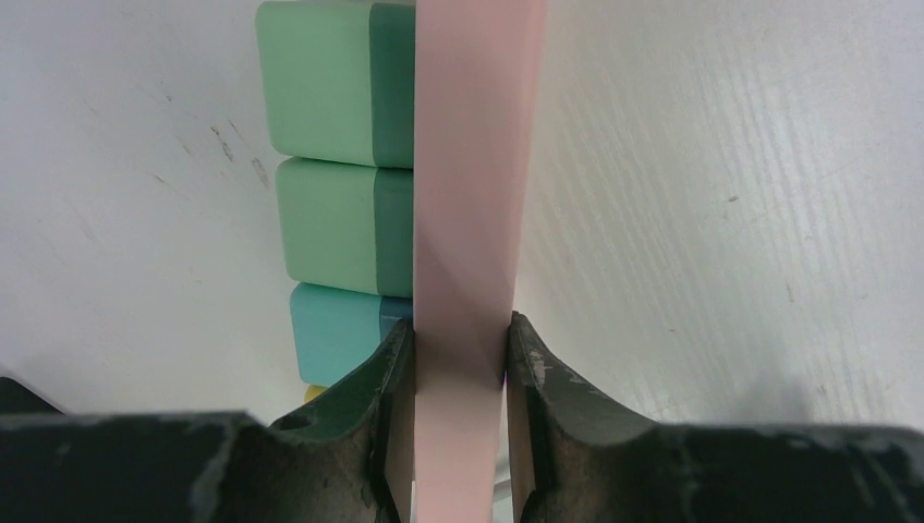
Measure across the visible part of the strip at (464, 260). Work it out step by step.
Real size ≈ 2.6 cm
Endpoints: (414, 260), (516, 262)
Size in the image = √((516 − 414)² + (262 − 260)²) = 102 px
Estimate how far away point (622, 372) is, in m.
0.178
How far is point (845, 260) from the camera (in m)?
0.146
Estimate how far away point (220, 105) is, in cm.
15.7
